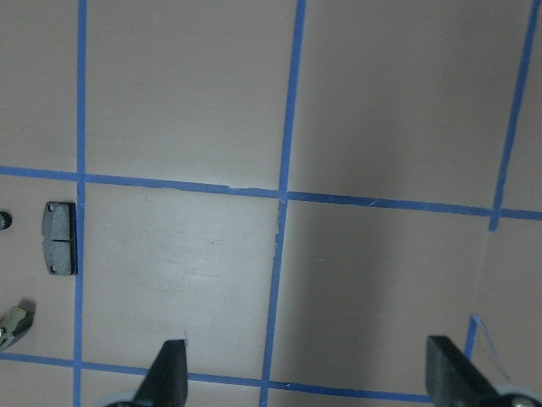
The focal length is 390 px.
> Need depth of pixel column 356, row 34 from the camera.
0.449 meters.
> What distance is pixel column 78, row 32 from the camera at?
0.448 meters.
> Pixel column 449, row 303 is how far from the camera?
0.492 meters.
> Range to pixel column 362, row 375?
0.504 meters.
